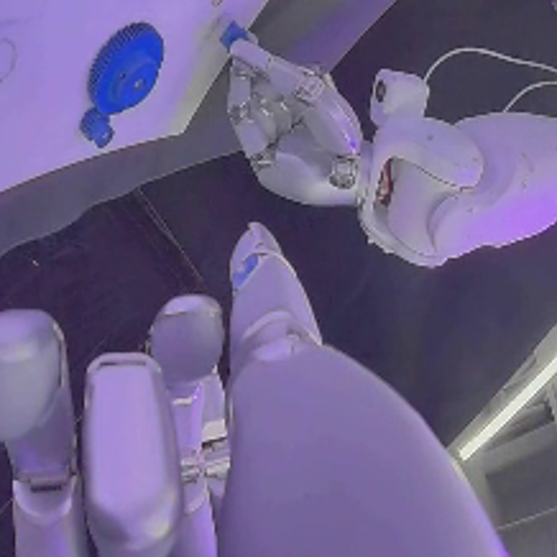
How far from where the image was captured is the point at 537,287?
3.513 feet

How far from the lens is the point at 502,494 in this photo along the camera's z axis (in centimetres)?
227.2

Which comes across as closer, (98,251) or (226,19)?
(226,19)

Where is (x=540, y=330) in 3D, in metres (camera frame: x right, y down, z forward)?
(1.000, 0.109, 1.086)

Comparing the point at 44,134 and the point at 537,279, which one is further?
the point at 537,279

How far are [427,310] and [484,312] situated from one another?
0.219m

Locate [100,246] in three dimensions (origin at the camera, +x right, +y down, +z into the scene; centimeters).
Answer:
(-49.4, -8.9, 90.1)

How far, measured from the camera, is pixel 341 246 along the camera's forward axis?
1136 mm

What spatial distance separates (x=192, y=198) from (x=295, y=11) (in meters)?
0.784

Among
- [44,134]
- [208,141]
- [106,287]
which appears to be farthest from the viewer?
[106,287]

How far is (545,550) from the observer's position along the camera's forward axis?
1.775m

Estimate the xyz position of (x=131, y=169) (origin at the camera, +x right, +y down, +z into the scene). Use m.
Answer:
(-0.164, -0.104, 0.371)

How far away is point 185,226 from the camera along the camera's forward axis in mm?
1127

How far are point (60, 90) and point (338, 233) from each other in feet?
3.263

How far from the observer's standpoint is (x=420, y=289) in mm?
1126

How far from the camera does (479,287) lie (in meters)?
1.098

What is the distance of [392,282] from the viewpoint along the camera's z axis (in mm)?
1136

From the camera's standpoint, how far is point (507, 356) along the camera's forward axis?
1.120 m

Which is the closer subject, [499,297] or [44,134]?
[44,134]

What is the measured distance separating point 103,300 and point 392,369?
96.5 centimetres

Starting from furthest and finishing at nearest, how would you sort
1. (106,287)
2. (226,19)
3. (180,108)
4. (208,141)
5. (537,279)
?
(537,279)
(106,287)
(208,141)
(180,108)
(226,19)

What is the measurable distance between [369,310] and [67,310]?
927 millimetres

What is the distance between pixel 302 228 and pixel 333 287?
0.189 metres
